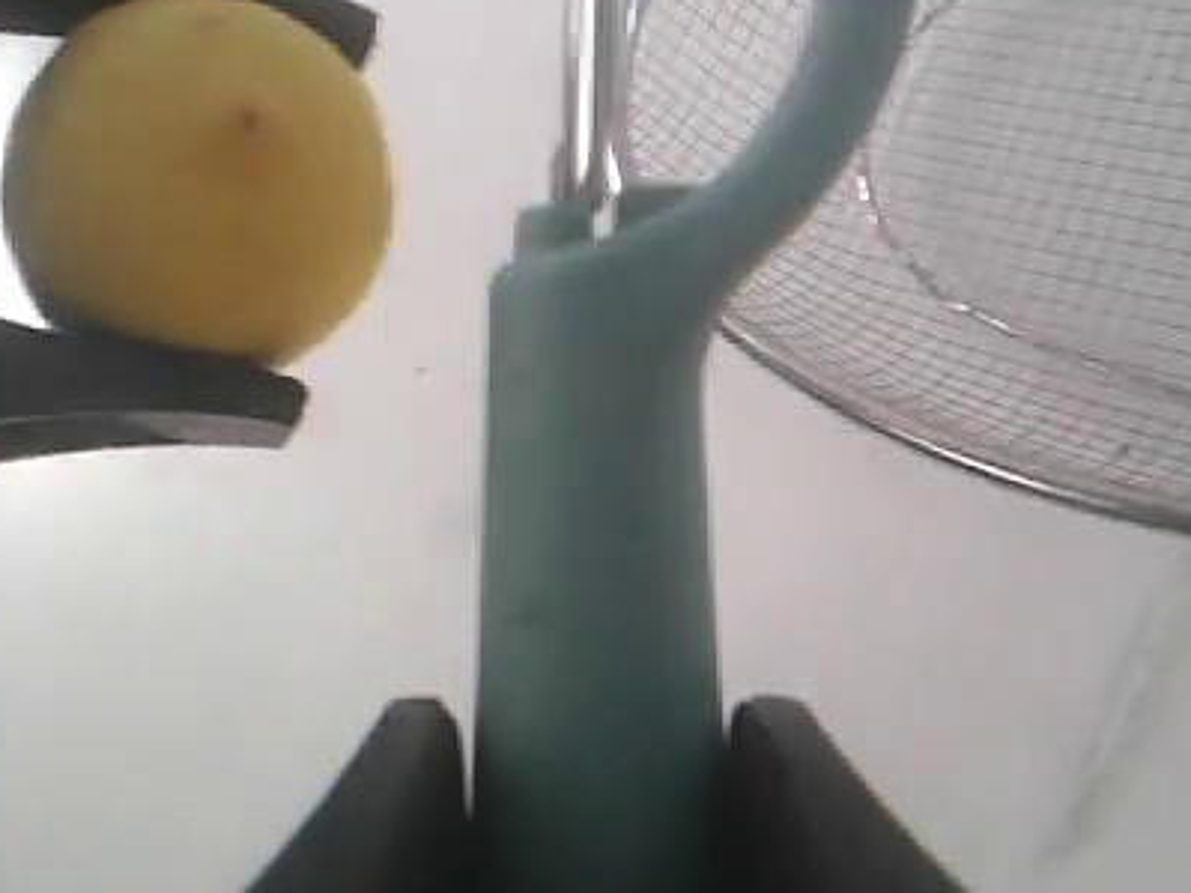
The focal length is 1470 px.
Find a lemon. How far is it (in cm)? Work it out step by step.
Location: (198, 174)
Endpoints: (9, 137), (391, 205)
Size in the image = sqrt((391 - 9)**2 + (205 - 137)**2) = 388 px
True size ~ 5.3 cm
Depth = focal length * true size / size in the image = 1470 * 5.3 / 388 = 20.1 cm
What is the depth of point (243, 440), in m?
0.228
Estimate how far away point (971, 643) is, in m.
0.350
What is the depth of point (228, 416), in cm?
21.8
